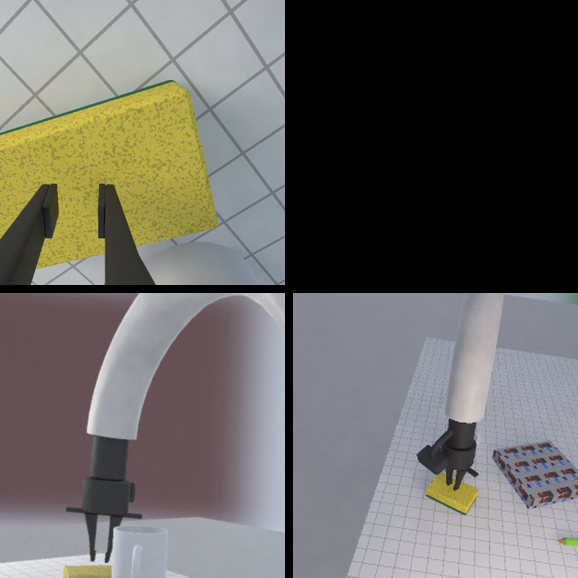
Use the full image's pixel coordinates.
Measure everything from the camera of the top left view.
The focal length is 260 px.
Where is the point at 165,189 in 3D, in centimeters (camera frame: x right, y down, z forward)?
(0.9, 1.9, 11.1)

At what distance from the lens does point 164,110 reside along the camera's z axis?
9.9 cm

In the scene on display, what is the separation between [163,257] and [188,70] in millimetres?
102

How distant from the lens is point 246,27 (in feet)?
0.385

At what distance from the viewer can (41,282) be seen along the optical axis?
159 millimetres

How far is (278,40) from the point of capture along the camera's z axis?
0.120 meters

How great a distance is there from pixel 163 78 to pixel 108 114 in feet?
0.121

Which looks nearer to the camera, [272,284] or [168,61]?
[168,61]

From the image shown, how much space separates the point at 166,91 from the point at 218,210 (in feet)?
0.264

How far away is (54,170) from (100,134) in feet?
0.081

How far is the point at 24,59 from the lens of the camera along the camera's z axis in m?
0.113

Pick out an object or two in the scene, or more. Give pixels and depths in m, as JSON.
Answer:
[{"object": "sponge", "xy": [91, 154], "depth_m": 0.103}]

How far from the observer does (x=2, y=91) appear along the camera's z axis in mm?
117

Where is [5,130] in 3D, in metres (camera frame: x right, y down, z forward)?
(-0.068, -0.006, 0.124)

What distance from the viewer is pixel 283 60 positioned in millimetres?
124

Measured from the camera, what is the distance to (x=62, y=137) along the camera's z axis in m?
0.099
